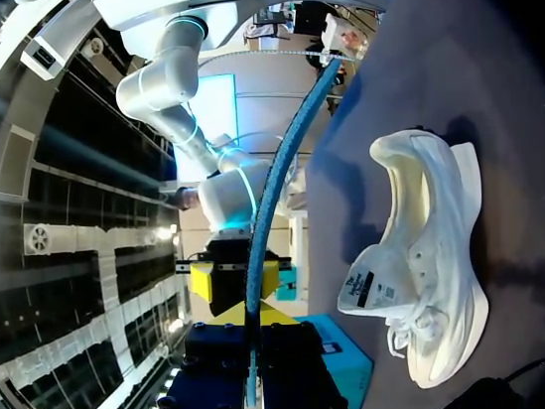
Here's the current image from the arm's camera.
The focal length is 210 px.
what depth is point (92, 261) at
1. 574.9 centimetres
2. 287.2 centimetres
2

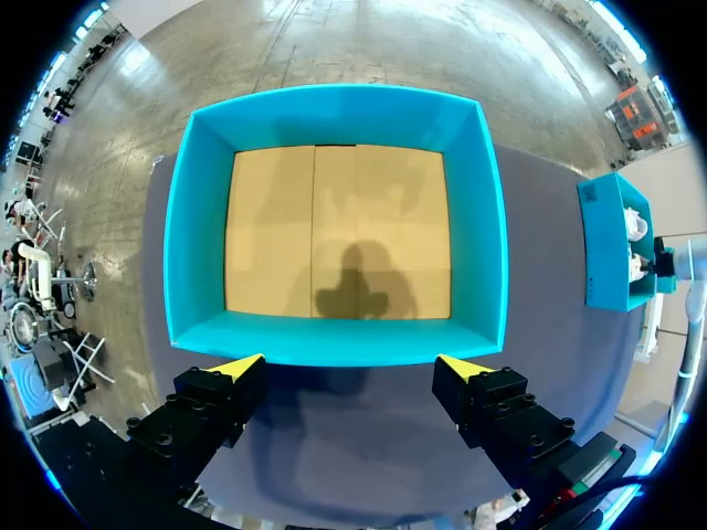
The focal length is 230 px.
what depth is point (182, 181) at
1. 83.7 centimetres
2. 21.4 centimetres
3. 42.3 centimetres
2

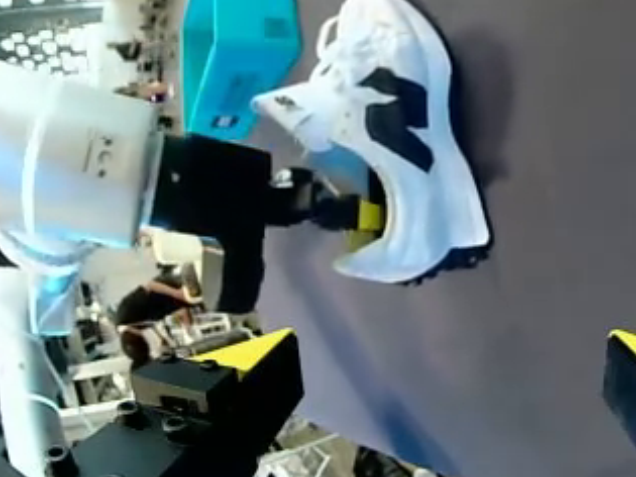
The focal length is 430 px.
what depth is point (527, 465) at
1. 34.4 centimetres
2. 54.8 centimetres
1

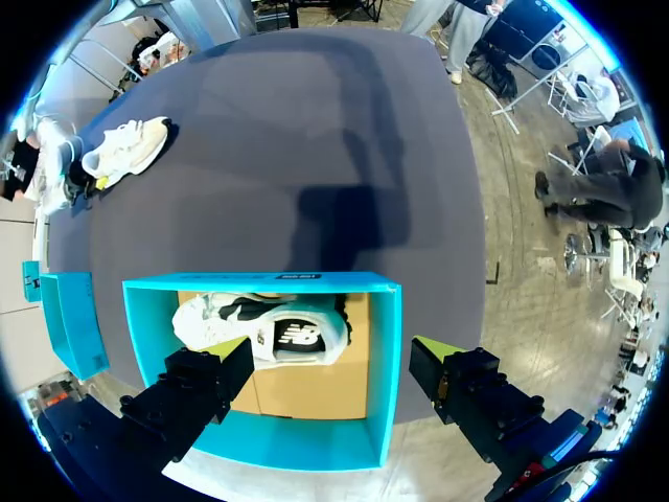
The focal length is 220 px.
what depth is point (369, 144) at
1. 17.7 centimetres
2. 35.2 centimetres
2

